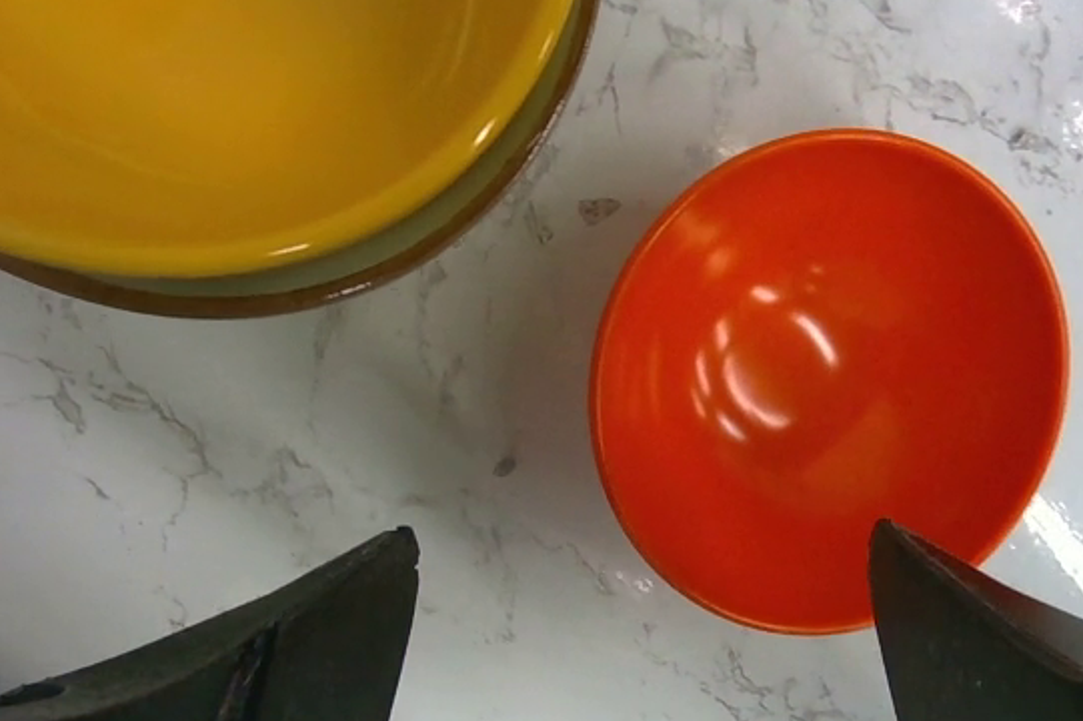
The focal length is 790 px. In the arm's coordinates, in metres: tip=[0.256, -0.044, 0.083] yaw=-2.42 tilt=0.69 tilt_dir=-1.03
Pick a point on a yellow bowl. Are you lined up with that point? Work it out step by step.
Yellow bowl: at (209, 117)
Going straight down, the gripper lands at: (629, 515)
Error right in the picture ≈ -0.068 m
Error up in the picture ≈ 0.076 m
Picture right, in the arm's axes = (cos(yaw), sin(yaw)) = (cos(-2.42), sin(-2.42)) = (-0.751, -0.661)
Picture up, in the arm's axes = (-sin(yaw), cos(yaw)) = (0.661, -0.751)
Move = error right * picture right + error up * picture up = -0.068 * (-0.751, -0.661) + 0.076 * (0.661, -0.751) = (0.101, -0.012) m
New position = tip + move = (0.256, -0.044) + (0.101, -0.012) = (0.357, -0.056) m
Distance to move = sqrt(0.101^2 + (-0.012)^2) = 0.102 m
Lined up (within 0.02 m)? 0.102 >= 0.02, so no
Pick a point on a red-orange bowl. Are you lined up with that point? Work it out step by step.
Red-orange bowl: at (831, 351)
Going straight down, the gripper lands at: (629, 515)
Error right in the picture ≈ 0.058 m
Error up in the picture ≈ 0.031 m
Picture right, in the arm's axes = (cos(yaw), sin(yaw)) = (cos(-2.42), sin(-2.42)) = (-0.751, -0.661)
Picture up, in the arm's axes = (-sin(yaw), cos(yaw)) = (0.661, -0.751)
Move = error right * picture right + error up * picture up = 0.058 * (-0.751, -0.661) + 0.031 * (0.661, -0.751) = (-0.023, -0.062) m
New position = tip + move = (0.256, -0.044) + (-0.023, -0.062) = (0.233, -0.106) m
Distance to move = sqrt((-0.023)^2 + (-0.062)^2) = 0.066 m
Lined up (within 0.02 m)? 0.066 >= 0.02, so no
